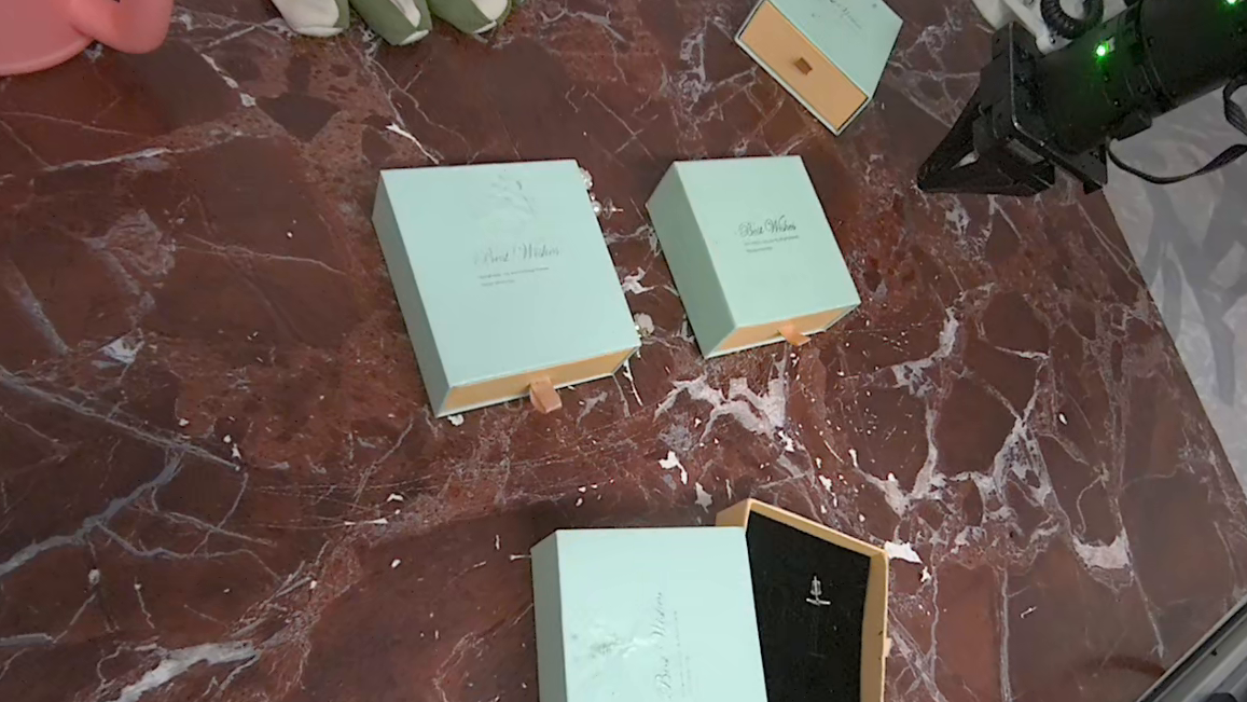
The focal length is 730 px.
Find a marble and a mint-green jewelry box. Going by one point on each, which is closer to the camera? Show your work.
Marble: pixel (83, 587), depth ≈ 24.8 cm
Mint-green jewelry box: pixel (643, 596), depth ≈ 30.2 cm
Depths: 24.8 < 30.2
Closer to the camera: marble
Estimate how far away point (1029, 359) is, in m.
0.53
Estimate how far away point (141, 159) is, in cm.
29.3
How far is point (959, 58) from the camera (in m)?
0.60
